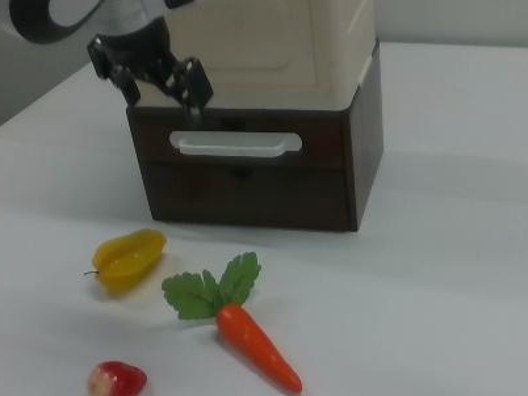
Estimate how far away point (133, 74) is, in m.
0.930
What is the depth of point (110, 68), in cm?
96.9
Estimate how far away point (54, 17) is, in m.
0.704
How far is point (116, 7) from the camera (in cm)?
79.4
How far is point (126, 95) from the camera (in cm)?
98.2
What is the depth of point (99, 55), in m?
0.932
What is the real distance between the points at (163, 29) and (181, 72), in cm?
5.0
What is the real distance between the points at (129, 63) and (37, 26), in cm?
17.0
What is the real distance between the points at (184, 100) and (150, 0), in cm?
14.5
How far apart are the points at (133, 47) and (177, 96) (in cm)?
9.2
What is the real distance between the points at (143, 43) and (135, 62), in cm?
2.6
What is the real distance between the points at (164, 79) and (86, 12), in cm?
18.9
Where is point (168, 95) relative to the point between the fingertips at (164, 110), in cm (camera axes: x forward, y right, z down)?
-7.0, 1.3, -1.0
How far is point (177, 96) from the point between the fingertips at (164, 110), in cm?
7.2
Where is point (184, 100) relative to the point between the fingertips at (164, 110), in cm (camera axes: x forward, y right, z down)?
-6.7, 3.0, -0.4
